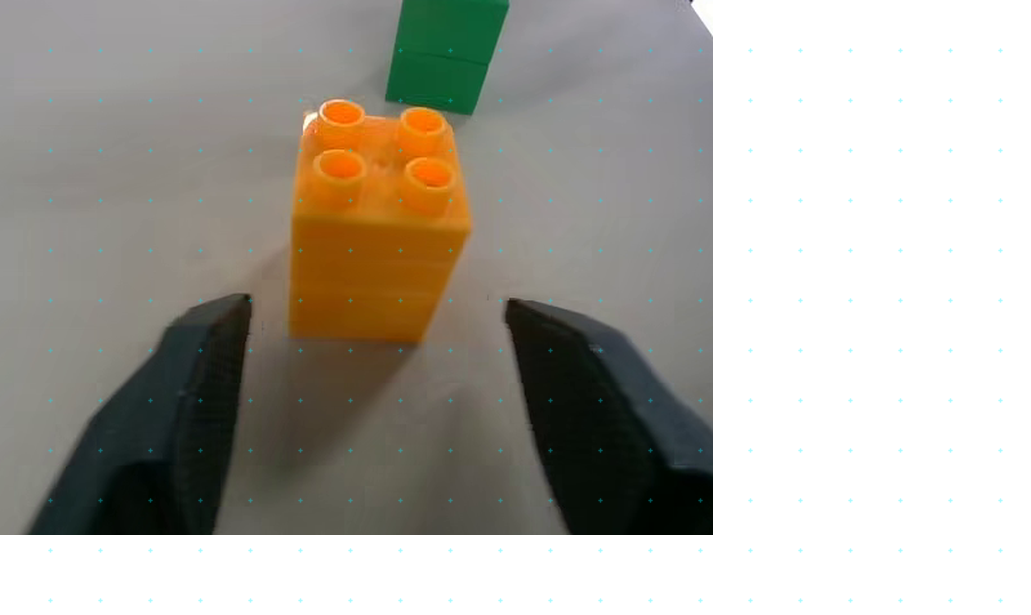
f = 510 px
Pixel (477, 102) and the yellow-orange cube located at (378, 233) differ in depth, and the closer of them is the yellow-orange cube located at (378, 233).
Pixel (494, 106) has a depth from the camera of 7.0 inches.
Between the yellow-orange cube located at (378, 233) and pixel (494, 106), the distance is 4.4 inches.
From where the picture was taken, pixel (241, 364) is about 3.3 inches away.
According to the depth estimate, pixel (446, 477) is 3.6 inches from the camera.
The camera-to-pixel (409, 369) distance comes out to 4.2 inches.
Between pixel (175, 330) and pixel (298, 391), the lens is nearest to pixel (175, 330).
